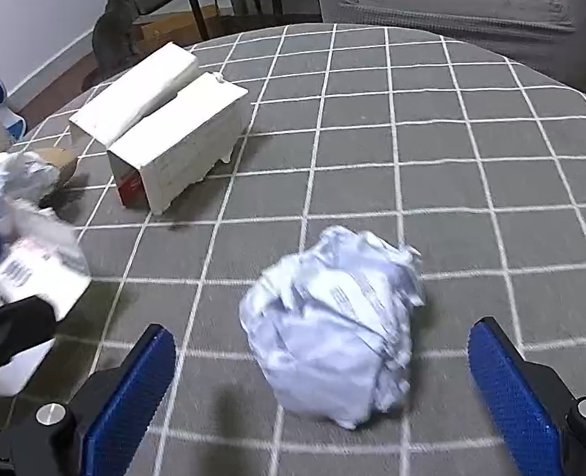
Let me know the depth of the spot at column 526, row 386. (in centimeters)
8.0 centimeters
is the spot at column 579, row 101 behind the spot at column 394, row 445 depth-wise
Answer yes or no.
Yes
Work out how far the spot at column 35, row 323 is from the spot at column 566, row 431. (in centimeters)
15.6 centimeters
